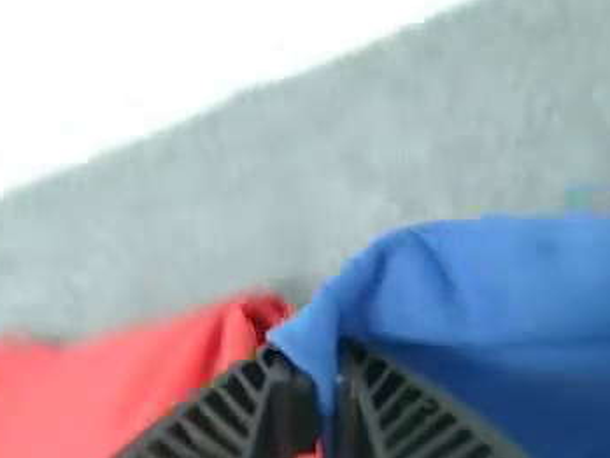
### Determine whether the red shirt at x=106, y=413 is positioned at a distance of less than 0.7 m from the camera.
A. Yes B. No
A

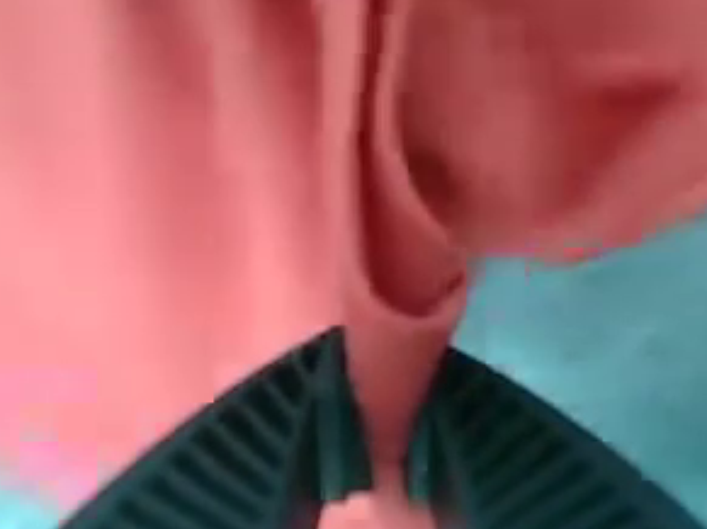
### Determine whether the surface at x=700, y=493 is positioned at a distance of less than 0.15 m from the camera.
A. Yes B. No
B

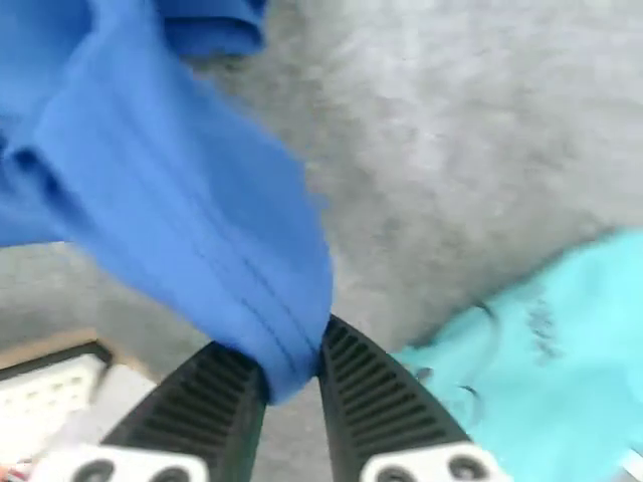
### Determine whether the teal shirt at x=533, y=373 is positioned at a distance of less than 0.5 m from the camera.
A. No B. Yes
B

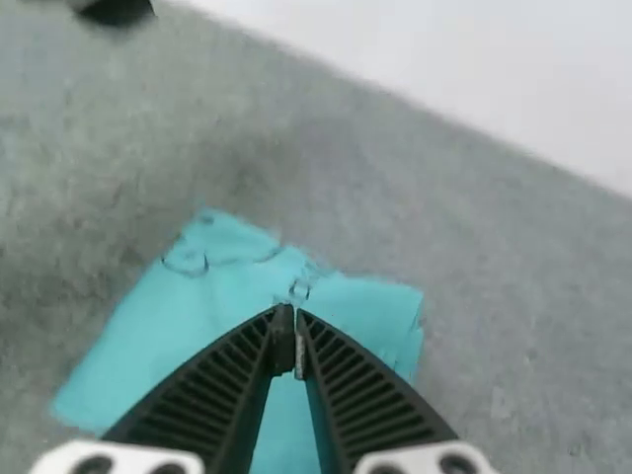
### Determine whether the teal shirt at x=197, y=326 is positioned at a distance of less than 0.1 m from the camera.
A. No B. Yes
A

